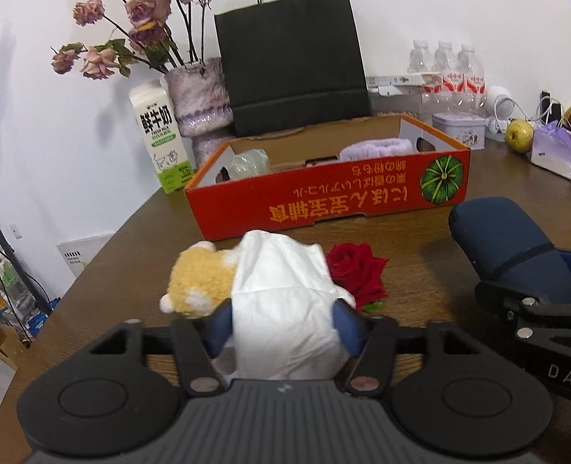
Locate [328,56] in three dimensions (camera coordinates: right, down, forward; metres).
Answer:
(0.075, -0.310, 0.408)

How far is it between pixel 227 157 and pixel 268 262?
13.21 inches

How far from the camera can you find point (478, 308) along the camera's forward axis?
6.57 inches

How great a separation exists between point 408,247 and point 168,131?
1.542ft

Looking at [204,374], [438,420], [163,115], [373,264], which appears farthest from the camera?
[163,115]

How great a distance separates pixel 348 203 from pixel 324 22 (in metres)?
0.34

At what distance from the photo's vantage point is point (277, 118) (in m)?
0.48

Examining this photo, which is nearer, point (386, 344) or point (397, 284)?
point (386, 344)

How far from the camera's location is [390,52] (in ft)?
1.56

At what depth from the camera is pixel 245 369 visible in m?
0.12

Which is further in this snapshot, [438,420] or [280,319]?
[280,319]

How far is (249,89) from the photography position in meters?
0.46

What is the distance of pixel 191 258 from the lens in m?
0.20

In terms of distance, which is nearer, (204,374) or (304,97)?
(204,374)

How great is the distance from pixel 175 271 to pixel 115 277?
0.18m

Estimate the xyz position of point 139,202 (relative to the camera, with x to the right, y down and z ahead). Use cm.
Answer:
(-44.4, -9.2, 75.0)

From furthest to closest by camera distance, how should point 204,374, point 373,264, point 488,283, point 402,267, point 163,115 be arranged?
1. point 163,115
2. point 402,267
3. point 373,264
4. point 488,283
5. point 204,374

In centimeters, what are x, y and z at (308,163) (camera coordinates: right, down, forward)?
(4.3, -12.6, 49.3)

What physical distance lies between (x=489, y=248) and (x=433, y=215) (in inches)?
6.18

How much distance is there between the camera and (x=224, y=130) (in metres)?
0.52

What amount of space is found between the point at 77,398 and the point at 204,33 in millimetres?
673

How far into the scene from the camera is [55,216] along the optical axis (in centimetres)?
81.8

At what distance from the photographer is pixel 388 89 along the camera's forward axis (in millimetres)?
425
